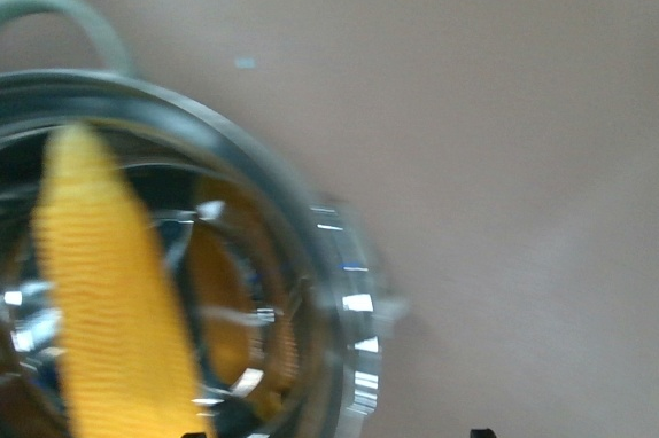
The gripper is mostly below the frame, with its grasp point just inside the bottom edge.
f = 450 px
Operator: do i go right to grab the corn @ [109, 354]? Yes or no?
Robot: No.
